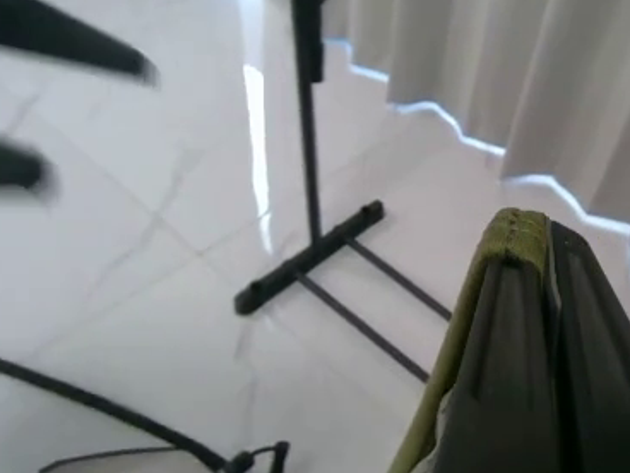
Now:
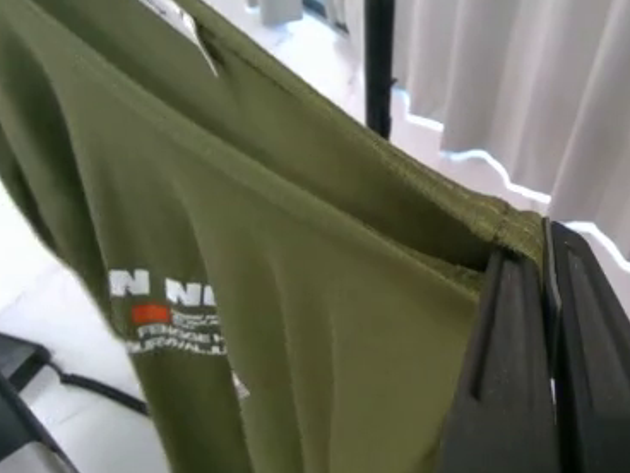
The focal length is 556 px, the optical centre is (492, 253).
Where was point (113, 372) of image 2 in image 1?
[13, 347]
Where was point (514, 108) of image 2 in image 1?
[465, 54]
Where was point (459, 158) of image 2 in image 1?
[407, 111]
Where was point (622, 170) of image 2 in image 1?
[581, 117]
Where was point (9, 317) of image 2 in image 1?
out of view
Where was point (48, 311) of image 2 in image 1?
out of view
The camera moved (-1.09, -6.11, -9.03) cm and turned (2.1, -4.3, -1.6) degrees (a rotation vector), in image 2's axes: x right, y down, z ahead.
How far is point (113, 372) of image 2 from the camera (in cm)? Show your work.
Match in image 1: (13, 347)
Lens distortion: too large to triangulate
Depth by eye ≈ 110.1 cm
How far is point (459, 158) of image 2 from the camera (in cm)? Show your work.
Match in image 1: (407, 111)
Lens distortion: small
With the camera's turn undone = (407, 111) rotated by (-2.1, 4.3, 1.6) degrees = (453, 132)
Shift in y = 132 − 158 = -26 px
Pixels from centre = 132 − 253 = -121 px
Depth = (focal length × move down − pixels from centre × move ahead) ÷ shift = (556 × (-6.11) − (-121) × (-9.03)) ÷ (-26) = (-3397.16 − 1092.63) ÷ (-26) = -4489.79 ÷ (-26) = 172.7 cm
